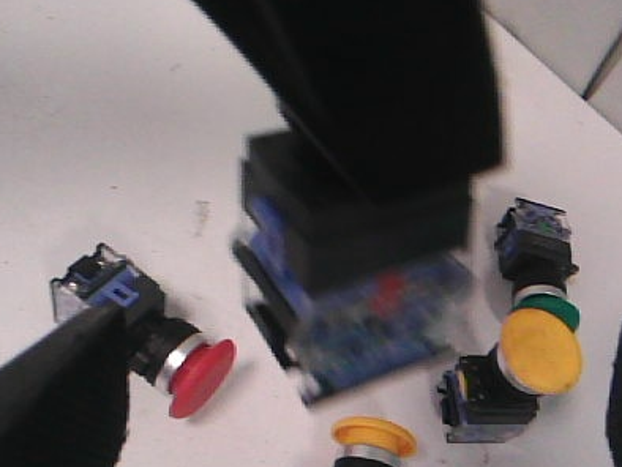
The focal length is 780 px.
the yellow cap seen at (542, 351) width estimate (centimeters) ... 4.0
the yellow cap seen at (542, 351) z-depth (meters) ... 0.340
